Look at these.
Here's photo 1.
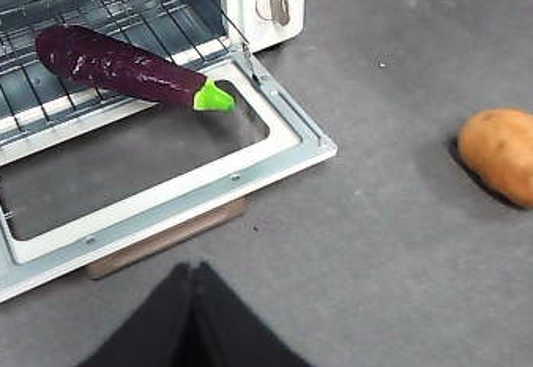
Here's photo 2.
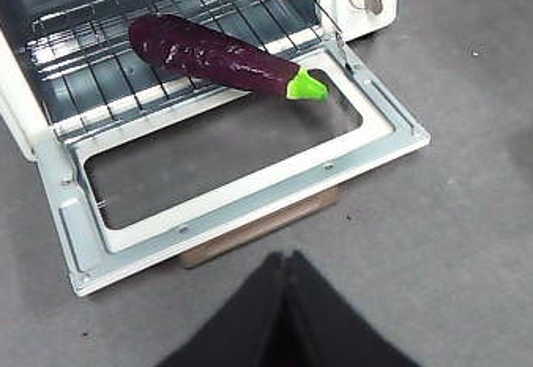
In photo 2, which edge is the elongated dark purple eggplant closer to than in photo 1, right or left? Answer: right
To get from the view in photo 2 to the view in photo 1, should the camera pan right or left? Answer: right
